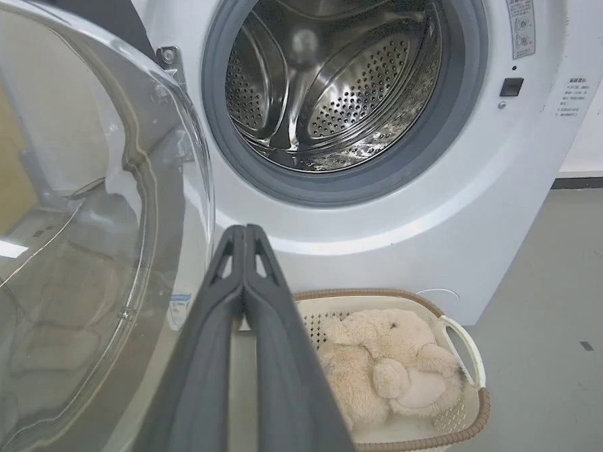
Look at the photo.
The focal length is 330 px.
For this image, determine the depth of the surface at (547, 3). Use cm. Number only.
Answer: 36.8
Does the surface at (500, 155) sit beyond the 100 cm mark from the camera?
Answer: no
From the camera, how far is the cream basket near (459, 419) in cm? Number only.
Answer: 47.5
How far away from the viewer does the surface at (466, 422) sit in cm? Number only.
Answer: 45.7
What's the extra depth of the surface at (395, 244) beyond the surface at (478, 44) in cm? Number only.
Answer: 15.5
Any idea how far the cream basket near (459, 419) is from the white washing machine near (428, 203) in cm? Number only.
Answer: 29.9
